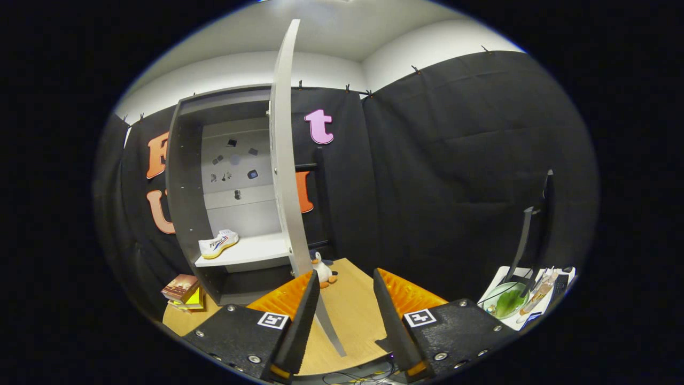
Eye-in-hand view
Q1. Please tell me whether the spot at (462,192) or the yellow sole at (218,243) is farther from the camera.
A1. The spot at (462,192).

Q2. The wooden floor at (352,305) and the small white plush duck at (322,270): which of them is farther from the lens?
A2. The small white plush duck.

Q3. Given 71 centimeters, is the white shelf at (256,251) nearer the camera than that?
A3. Yes.

Q4. I'd like the distance from the camera to the spot at (352,163). A rough figure will do.
A4. 112 centimeters.

Q5. Tell me the distance from the viewpoint to the spot at (399,151). A rough figure will do.
A5. 101 centimeters.

Q6. hey which is further back, the spot at (232,200) or the spot at (410,255)
A6. The spot at (410,255).

Q7. Estimate the camera's range to the spot at (329,267). A rough figure will do.
A7. 94 centimeters.

